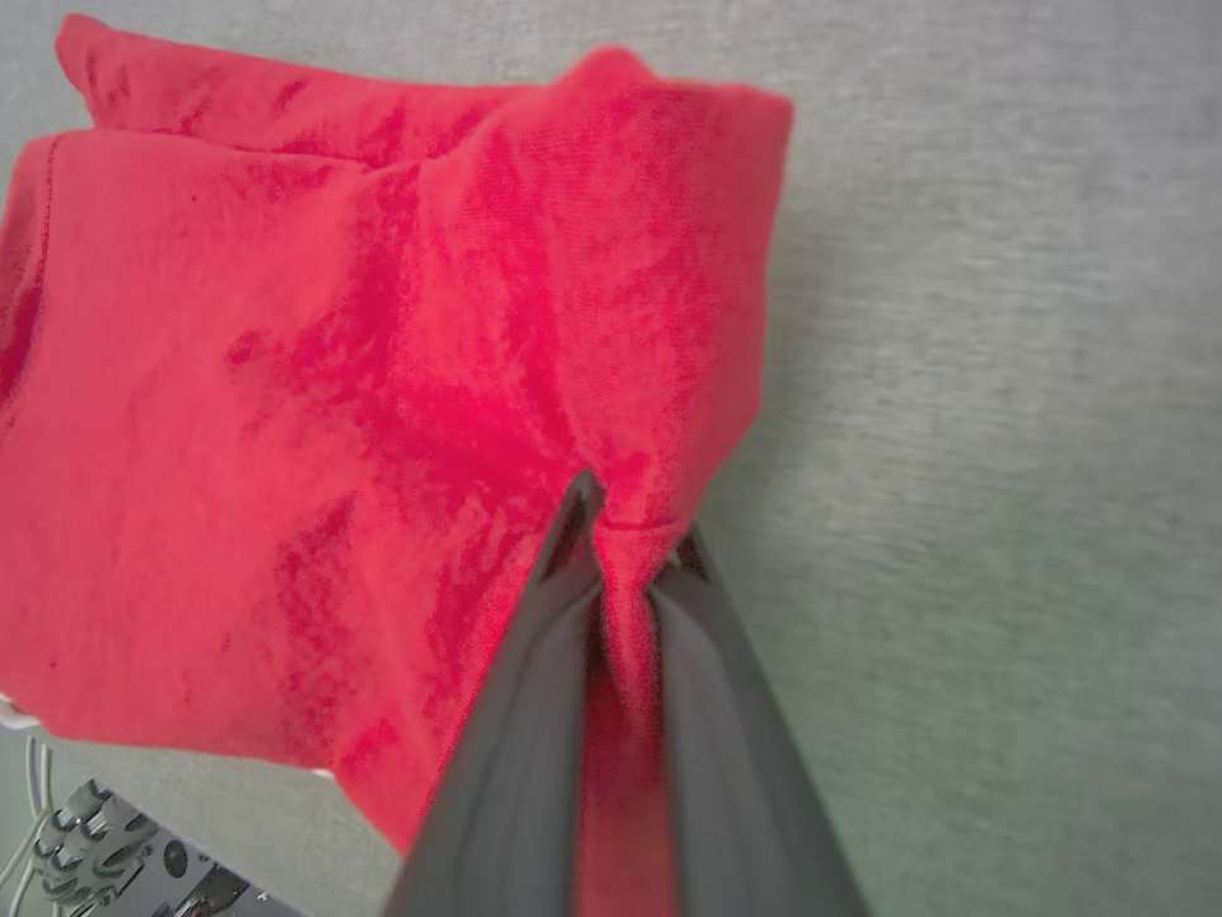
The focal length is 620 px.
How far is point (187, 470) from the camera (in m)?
0.143
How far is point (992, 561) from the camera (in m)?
0.103
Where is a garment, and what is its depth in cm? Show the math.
Position in the image: (315, 382)
Endpoints: (221, 753), (418, 85)
Apparent size = √((418 − 221)² + (753 − 85)²) = 696 px
Physical size ≈ 15.9 cm
Depth = focal length × physical size ÷ apparent size = 620 × 15.9 ÷ 696 = 14.2 cm
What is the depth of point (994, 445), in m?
0.104
